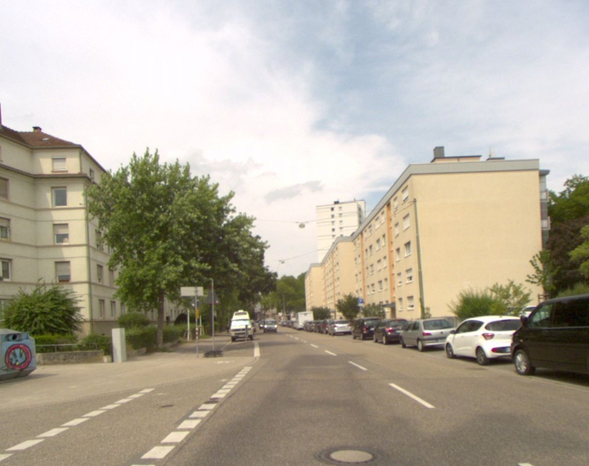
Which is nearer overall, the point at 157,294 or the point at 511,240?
the point at 157,294

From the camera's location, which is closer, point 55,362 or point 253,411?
point 253,411

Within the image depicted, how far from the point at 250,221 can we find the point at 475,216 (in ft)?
88.5

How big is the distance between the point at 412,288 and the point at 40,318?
34.0 m

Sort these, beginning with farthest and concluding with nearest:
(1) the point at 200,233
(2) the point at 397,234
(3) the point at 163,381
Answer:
(2) the point at 397,234 → (1) the point at 200,233 → (3) the point at 163,381

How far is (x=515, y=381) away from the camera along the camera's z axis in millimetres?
10031

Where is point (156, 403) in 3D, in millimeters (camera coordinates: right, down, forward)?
(-2923, 3582, 9008)

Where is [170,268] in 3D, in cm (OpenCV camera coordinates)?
(-617, 183, 2246)

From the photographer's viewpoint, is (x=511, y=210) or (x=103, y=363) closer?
(x=103, y=363)

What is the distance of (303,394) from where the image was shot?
344 inches

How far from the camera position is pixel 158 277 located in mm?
22860

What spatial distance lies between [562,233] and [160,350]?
37.6 meters

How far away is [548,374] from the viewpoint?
1101 cm

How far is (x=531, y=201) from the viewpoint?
45060mm

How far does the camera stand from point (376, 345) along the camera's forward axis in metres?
22.2

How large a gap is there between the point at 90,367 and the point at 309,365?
8.97 meters

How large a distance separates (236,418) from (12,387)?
9.39 metres

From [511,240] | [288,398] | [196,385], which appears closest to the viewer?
[288,398]

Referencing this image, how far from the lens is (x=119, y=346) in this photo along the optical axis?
18383 mm

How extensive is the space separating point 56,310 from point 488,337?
787 inches

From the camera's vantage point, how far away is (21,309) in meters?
21.7

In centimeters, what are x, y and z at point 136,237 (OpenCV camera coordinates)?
(-842, 36, 2438)

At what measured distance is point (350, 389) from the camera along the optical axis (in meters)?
9.33
